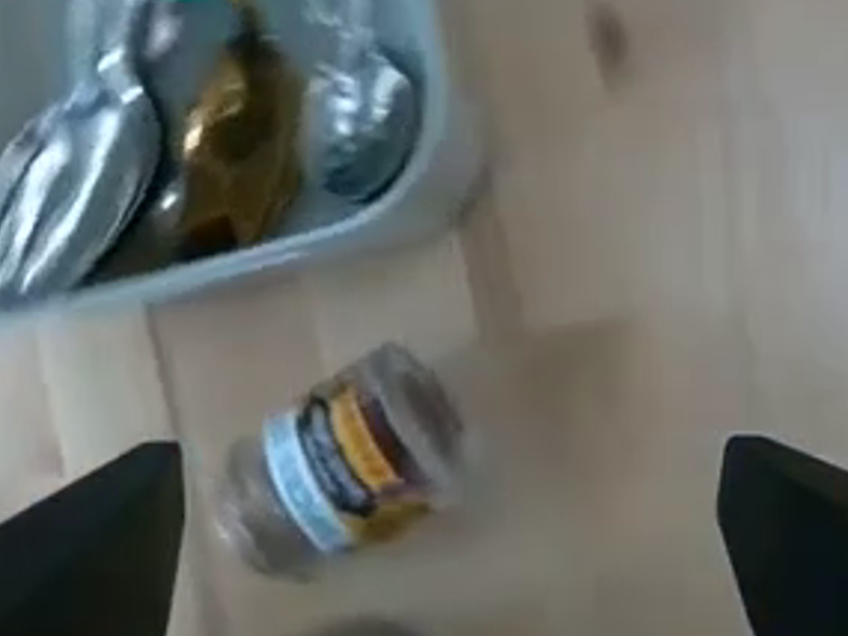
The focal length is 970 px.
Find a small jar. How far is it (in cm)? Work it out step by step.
Pixel: (343, 456)
Edge pixels: (234, 538), (453, 401)
Apparent size = sqrt((453 - 234)^2 + (538 - 401)^2) = 258 px
True size ≈ 6.4 cm
Distance from the camera = focal length * true size / apparent size = 970 * 6.4 / 258 = 24.1 cm
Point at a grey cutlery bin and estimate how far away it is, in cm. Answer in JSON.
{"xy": [177, 63], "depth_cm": 25.1}
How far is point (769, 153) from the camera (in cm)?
23.0
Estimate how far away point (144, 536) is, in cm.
9.2
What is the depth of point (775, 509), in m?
0.093
